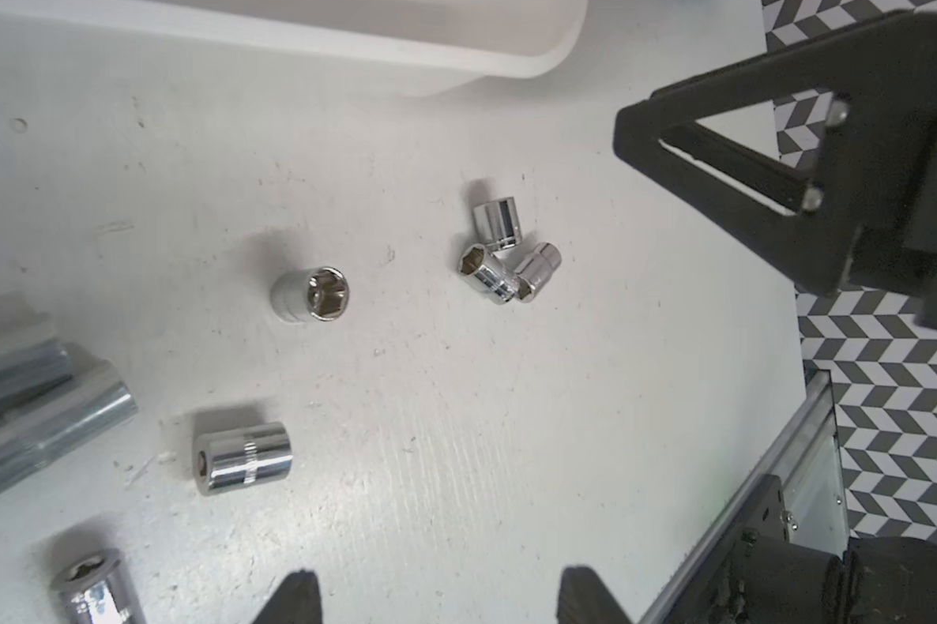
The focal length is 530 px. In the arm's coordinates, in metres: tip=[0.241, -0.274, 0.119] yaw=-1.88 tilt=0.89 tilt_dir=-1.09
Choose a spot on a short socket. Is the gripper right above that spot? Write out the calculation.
Short socket: at (242, 459)
Where the gripper would land: (219, 478)
Error right in the image: about 0.007 m
Error up in the image: about 0.004 m
Image right, in the arm's axes = (cos(yaw), sin(yaw)) = (cos(-1.88), sin(-1.88)) = (-0.304, -0.953)
Image up, in the arm's axes = (-sin(yaw), cos(yaw)) = (0.953, -0.304)
Move = error right * image right + error up * image up = 0.007 * (-0.304, -0.953) + 0.004 * (0.953, -0.304) = (0.002, -0.008) m
New position = tip + move = (0.241, -0.274) + (0.002, -0.008) = (0.243, -0.282) m
Distance to move = sqrt(0.002^2 + (-0.008)^2) = 0.008 m
Lined up (within 0.02 m)? 0.008 < 0.02, so yes
